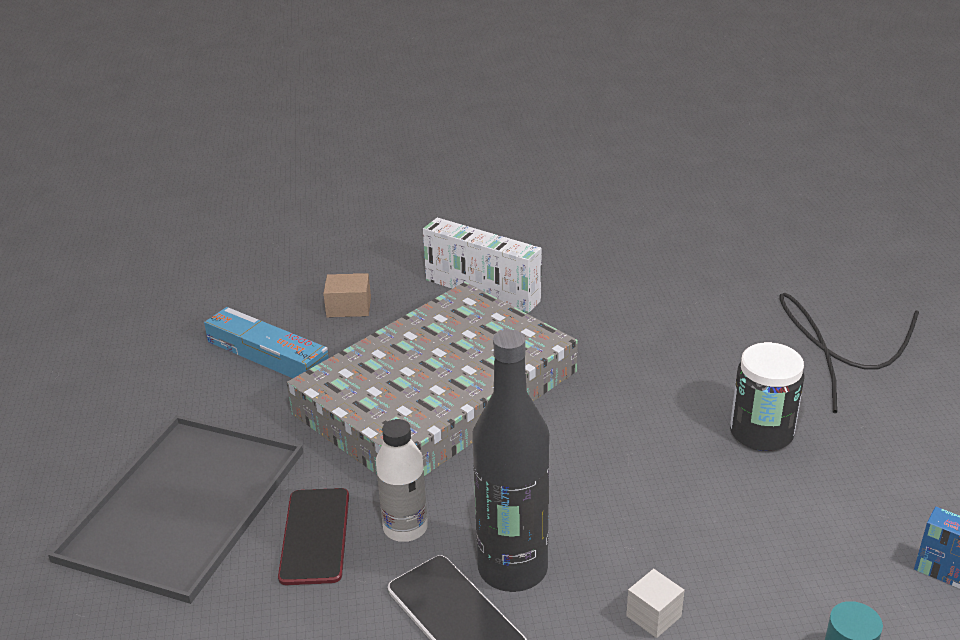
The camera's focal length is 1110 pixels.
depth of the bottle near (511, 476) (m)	1.08
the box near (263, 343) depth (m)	1.49
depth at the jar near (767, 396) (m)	1.29
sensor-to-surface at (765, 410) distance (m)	1.30
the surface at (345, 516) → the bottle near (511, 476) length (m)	0.27
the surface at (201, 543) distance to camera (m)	1.24
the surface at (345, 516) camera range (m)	1.26
